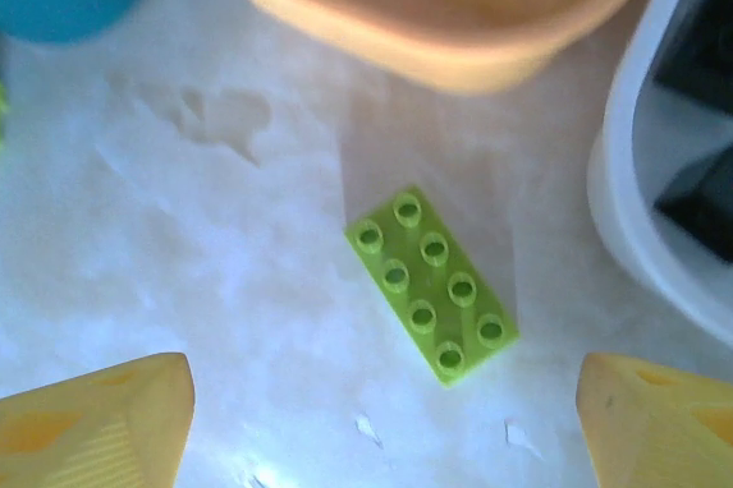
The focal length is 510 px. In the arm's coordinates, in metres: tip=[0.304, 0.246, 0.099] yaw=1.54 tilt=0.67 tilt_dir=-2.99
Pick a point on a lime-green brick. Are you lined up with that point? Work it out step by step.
Lime-green brick: at (430, 284)
Where the gripper would land if lowered vertically: (418, 340)
Offset right in the image ≈ 0.004 m
Offset up in the image ≈ 0.018 m
Image right, in the arm's axes = (cos(yaw), sin(yaw)) = (cos(1.54), sin(1.54)) = (0.031, 1.000)
Image up, in the arm's axes = (-sin(yaw), cos(yaw)) = (-1.000, 0.031)
Move = offset right × image right + offset up × image up = 0.004 × (0.031, 1.000) + 0.018 × (-1.000, 0.031) = (-0.018, 0.005) m
New position = tip + move = (0.304, 0.246) + (-0.018, 0.005) = (0.286, 0.251) m
Length of the move = √((-0.018)² + 0.005²) = 0.019 m
Lined up (within 0.02 m)? 0.019 < 0.02, so yes
